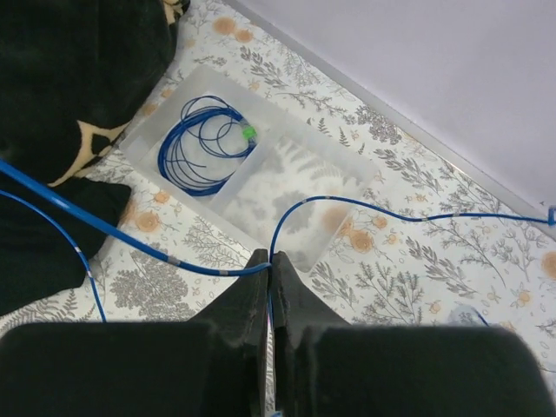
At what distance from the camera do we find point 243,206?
0.509m

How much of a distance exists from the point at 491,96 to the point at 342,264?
273 mm

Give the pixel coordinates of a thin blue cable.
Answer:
(31, 185)

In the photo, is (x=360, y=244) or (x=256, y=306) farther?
(x=360, y=244)

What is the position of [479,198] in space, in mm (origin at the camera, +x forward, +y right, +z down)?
(524, 280, -14)

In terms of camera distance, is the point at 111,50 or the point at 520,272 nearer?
the point at 111,50

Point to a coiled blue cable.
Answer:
(171, 157)

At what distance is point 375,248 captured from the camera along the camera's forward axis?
493 millimetres

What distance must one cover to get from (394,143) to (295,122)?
0.150 meters

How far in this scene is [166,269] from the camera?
18.66 inches

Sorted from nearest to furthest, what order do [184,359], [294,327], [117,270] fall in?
1. [184,359]
2. [294,327]
3. [117,270]

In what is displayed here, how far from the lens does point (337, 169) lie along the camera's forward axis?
0.535 m

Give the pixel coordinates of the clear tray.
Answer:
(327, 186)

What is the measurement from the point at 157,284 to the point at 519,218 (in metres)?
0.489

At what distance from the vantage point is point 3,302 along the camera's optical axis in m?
0.432

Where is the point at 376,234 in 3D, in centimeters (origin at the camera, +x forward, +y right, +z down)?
(50.0, 13.0, 3.5)

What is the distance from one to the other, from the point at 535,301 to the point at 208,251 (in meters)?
0.419

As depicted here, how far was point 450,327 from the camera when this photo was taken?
0.110 feet

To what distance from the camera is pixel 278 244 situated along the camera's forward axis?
491 millimetres

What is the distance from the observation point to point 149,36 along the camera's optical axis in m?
0.502
